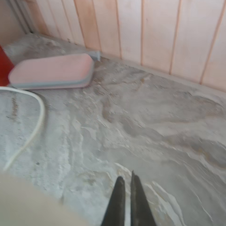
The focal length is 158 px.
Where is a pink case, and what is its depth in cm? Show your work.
Position in the image: (51, 72)
Edges: (9, 73), (94, 70)
Apparent span = √((94 − 9)² + (73 − 70)²) = 85 px
Actual span ≈ 18.1 cm
Distance = focal length × actual span / apparent span = 158 × 18.1 / 85 = 33.6 cm
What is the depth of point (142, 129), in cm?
25.9
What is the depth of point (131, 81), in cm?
33.9
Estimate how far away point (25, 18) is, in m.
0.57
